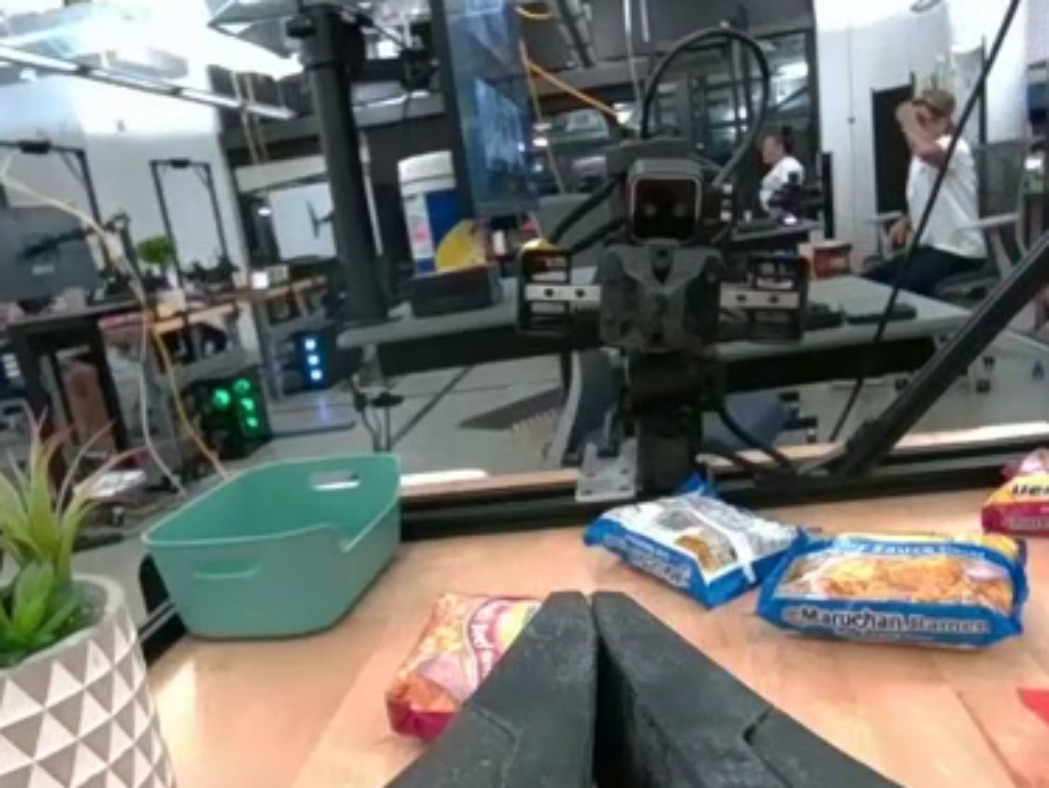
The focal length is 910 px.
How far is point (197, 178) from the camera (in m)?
5.352
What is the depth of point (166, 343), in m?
4.918
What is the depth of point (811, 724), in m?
0.438
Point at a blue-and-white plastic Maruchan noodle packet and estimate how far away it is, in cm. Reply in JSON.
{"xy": [910, 590], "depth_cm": 47.9}
